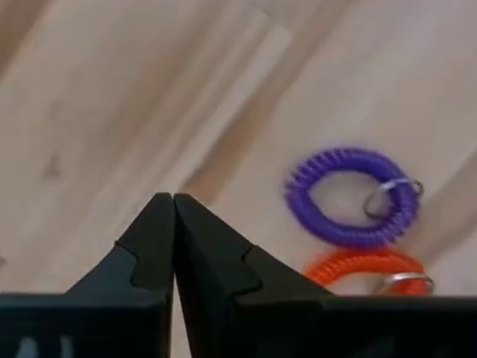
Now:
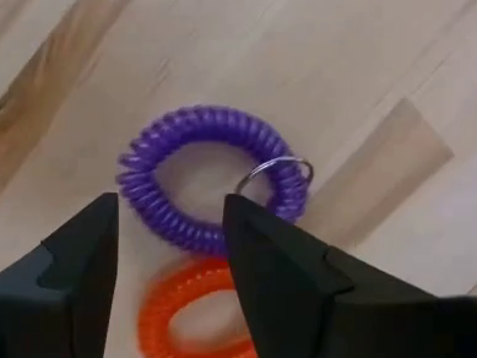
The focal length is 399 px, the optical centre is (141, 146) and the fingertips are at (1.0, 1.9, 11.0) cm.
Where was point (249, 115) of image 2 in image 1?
[374, 152]
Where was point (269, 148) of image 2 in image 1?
[389, 173]
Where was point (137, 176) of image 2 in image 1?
[297, 195]
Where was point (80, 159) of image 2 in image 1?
[258, 187]
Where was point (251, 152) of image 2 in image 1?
[377, 176]
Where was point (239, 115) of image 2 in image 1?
[367, 153]
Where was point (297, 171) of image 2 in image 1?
[410, 188]
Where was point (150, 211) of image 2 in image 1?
[307, 218]
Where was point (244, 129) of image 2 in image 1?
[371, 161]
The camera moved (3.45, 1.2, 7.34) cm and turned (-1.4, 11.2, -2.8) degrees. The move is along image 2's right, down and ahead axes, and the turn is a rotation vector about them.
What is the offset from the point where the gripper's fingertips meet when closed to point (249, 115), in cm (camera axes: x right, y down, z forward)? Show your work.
Same point in image 1: (374, 152)
Lens distortion: small
Without the rotation = (374, 152) rotated by (1.4, -11.2, 2.8) degrees = (279, 151)
Shift in y = 151 - 115 = 36 px
Pixels from centre = 151 - 146 = 5 px
Depth = (focal length × move down - pixels from centre × move ahead) / shift = (399 × 1.2 - 5 × 7.34) / 36 = (478.8 - 36.7) / 36 = 442.1 / 36 = 12.3 cm
Right of the camera = (x - centre x) × depth / focal length = (249 - 141) × 12.3 / 399 = 3.3 cm
Down from the camera = (y - centre y) × depth / focal length = (115 - 146) × 12.3 / 399 = -1.0 cm
From the fingertips = (right, down, depth) - fingertips = (3.3, -1.0, 12.3) - (1.0, 1.9, 11.0) = (2.3, -2.9, 1.3) cm
Would the fingertips close on that exact spot? no
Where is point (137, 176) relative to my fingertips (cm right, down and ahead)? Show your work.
Same point in image 1: (297, 195)
Lens distortion: small
Without the rotation = (297, 195) rotated by (1.4, -11.2, 2.8) degrees = (210, 188)
Shift in x = 210 - 137 = 73 px
Pixels from centre = 210 - 141 = 69 px
Depth = (focal length × move right - pixels from centre × move ahead) / shift = (399 × 3.45 - 69 × 7.34) / 73 = (1376.55 - 506.46) / 73 = 870.09 / 73 = 11.9 cm
Right of the camera = (x - centre x) × depth / focal length = (137 - 141) × 11.9 / 399 = -0.1 cm
Down from the camera = (y - centre y) × depth / focal length = (176 - 146) × 11.9 / 399 = 0.9 cm
From the fingertips = (right, down, depth) - fingertips = (-0.1, 0.9, 11.9) - (1.0, 1.9, 11.0) = (-1.1, -1.0, 0.9) cm
Would the fingertips close on that exact spot? maybe
